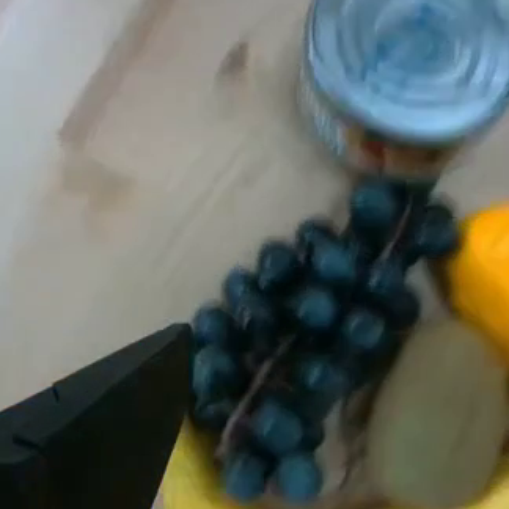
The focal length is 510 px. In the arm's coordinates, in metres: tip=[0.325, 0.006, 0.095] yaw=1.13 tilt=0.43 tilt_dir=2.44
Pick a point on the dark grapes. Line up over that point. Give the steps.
Dark grapes: pixel (314, 335)
Going straight down, the gripper lands at: (325, 320)
Gap right in the picture ≈ -0.003 m
Gap up in the picture ≈ -0.006 m
Picture right, in the arm's axes = (cos(yaw), sin(yaw)) = (cos(1.13), sin(1.13)) = (0.427, 0.904)
Picture up, in the arm's axes = (-sin(yaw), cos(yaw)) = (-0.904, 0.427)
Move = gap right · picture right + gap up · picture up = -0.003 · (0.427, 0.904) + (-0.006) · (-0.904, 0.427) = (0.004, -0.005) m
Goal = tip + move = (0.325, 0.006) + (0.004, -0.005) = (0.329, 0.001) m
Distance to move = √(0.004² + (-0.005)²) = 0.006 m
Lined up to begin with (within 0.02 m)? 0.006 < 0.02, so yes
